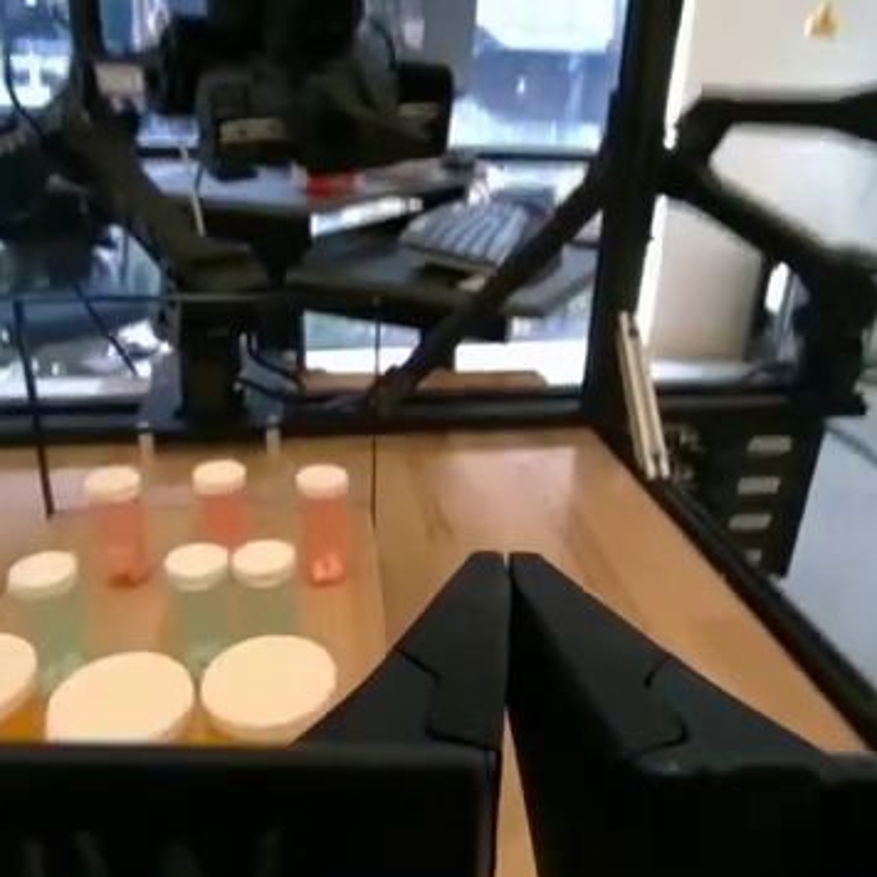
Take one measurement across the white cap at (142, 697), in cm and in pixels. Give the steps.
True size ≈ 4.6 cm
Endpoints: (50, 697), (193, 697)
Size in pixels = 193 - 50 = 143 px
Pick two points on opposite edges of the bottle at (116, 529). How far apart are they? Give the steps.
True size ≈ 6.5 cm
Endpoints: (111, 467), (122, 585)
Size in pixels = sqrt((122 - 111)^2 + (585 - 467)^2) = 119 px
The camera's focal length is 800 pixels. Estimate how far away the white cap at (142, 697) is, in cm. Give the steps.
Distance = focal length * true size / size in pixels = 800 * 4.6 / 143 = 25.7 cm
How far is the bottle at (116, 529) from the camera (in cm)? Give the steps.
Distance = focal length * true size / size in pixels = 800 * 6.5 / 119 = 43.7 cm
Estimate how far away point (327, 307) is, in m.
1.060
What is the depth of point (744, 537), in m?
0.834
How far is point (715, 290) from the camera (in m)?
3.123
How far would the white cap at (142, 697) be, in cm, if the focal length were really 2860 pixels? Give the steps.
Distance = focal length * true size / size in pixels = 2860 * 4.6 / 143 = 92.0 cm
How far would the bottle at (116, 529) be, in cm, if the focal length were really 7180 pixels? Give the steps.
Distance = focal length * true size / size in pixels = 7180 * 6.5 / 119 = 392.2 cm
